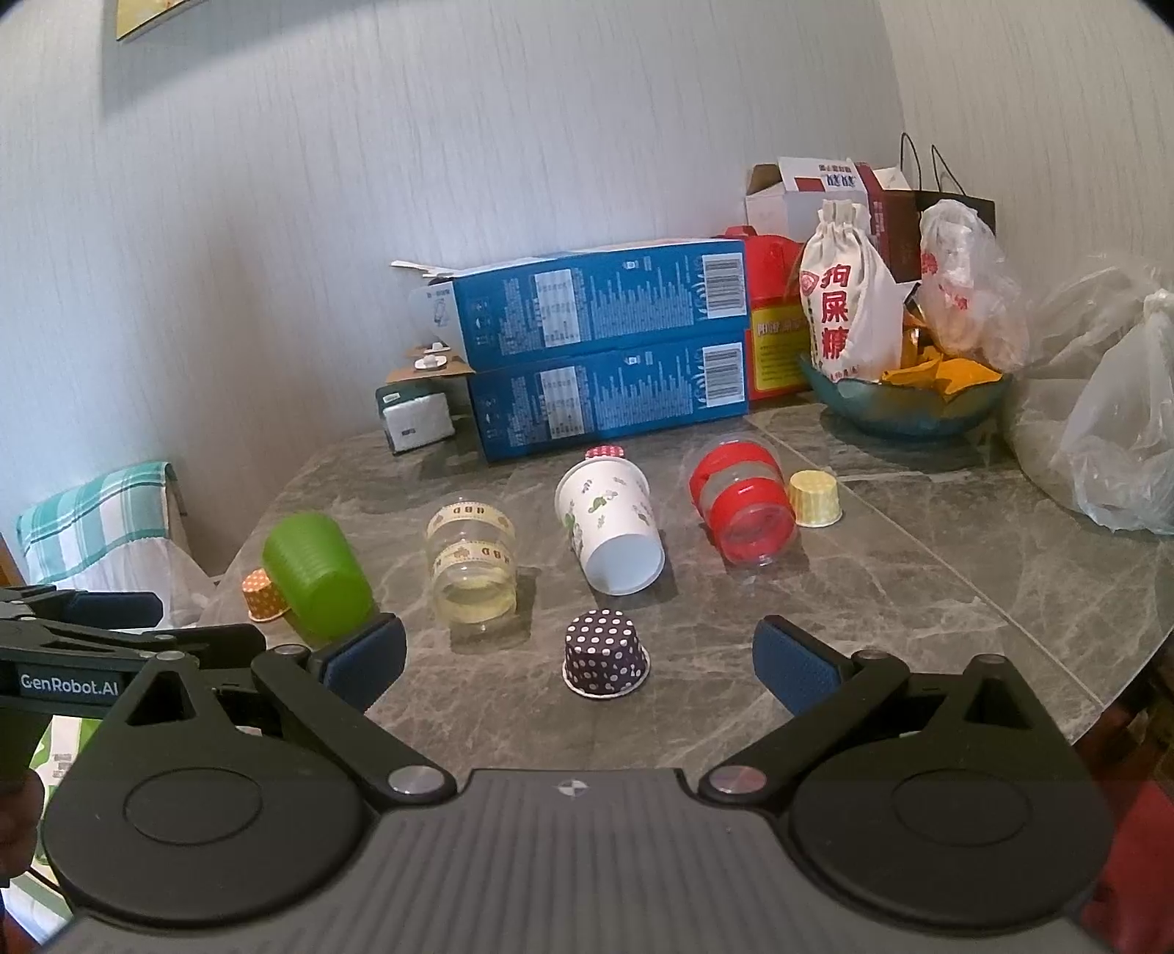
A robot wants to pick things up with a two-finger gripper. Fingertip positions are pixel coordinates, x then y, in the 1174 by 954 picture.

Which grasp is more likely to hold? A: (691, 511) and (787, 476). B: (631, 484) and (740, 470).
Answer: A

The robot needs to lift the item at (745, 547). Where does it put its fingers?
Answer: [[678, 500], [798, 491]]

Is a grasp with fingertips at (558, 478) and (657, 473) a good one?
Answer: No

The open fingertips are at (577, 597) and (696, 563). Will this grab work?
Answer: No

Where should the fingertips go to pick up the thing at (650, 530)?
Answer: [[552, 537], [666, 513]]

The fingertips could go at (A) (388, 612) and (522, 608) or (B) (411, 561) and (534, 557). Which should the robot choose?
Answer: B

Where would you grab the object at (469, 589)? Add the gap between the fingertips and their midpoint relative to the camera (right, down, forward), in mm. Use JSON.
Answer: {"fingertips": [[409, 574], [533, 545]], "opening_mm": 85, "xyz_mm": [-73, 45, 354]}

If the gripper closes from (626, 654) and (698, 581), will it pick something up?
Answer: No

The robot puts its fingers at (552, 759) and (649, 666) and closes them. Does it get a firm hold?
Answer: No

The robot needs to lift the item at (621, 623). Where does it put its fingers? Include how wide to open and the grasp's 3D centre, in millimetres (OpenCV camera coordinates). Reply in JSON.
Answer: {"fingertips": [[550, 673], [660, 653]], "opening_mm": 62, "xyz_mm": [13, 96, 294]}

